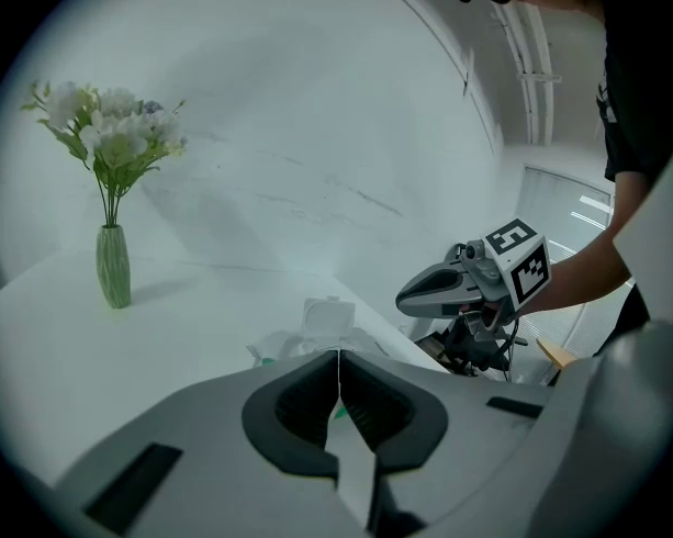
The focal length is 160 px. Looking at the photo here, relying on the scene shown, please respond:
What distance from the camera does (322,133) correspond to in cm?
42.9

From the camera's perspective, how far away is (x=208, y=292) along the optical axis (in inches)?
12.13

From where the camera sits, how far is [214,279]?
0.36 meters

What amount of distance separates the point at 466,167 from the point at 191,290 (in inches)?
65.22

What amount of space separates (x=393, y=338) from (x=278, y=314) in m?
0.28

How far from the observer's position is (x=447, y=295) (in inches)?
6.96

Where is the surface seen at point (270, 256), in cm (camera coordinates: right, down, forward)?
(-20.6, -4.0, 49.9)

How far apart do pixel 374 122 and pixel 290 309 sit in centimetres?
69.4

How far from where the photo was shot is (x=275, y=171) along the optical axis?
0.41m

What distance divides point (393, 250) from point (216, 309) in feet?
2.53

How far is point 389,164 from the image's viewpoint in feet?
1.96

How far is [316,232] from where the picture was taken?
55.5cm

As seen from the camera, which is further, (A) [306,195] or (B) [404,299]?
(A) [306,195]

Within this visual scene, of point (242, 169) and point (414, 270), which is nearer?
point (242, 169)

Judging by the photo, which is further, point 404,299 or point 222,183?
point 222,183

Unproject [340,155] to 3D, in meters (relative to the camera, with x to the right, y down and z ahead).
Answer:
(0.013, -0.377, 0.488)

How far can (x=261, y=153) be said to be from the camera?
0.37 meters
